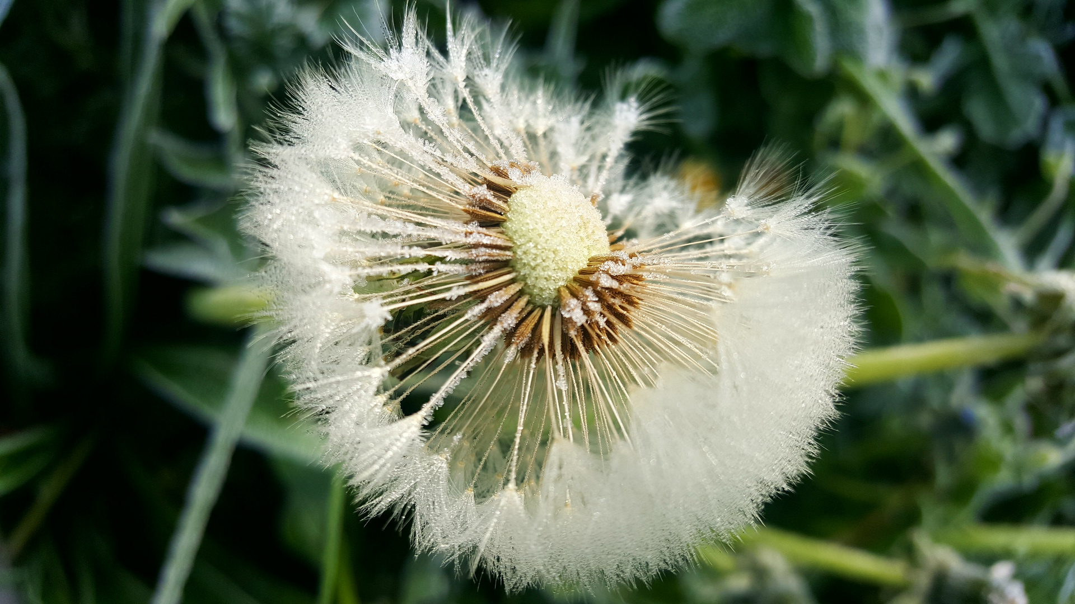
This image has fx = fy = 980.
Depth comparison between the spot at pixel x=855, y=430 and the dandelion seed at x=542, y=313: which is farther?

The farther one is the spot at pixel x=855, y=430.

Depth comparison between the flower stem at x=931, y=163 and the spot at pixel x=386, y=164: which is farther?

The farther one is the flower stem at x=931, y=163.

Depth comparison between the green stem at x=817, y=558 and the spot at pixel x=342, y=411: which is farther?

The farther one is the green stem at x=817, y=558.

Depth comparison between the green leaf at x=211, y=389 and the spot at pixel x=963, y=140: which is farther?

The farther one is the spot at pixel x=963, y=140.

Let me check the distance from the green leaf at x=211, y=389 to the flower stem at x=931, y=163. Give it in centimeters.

Somewhere around 7.0 cm.

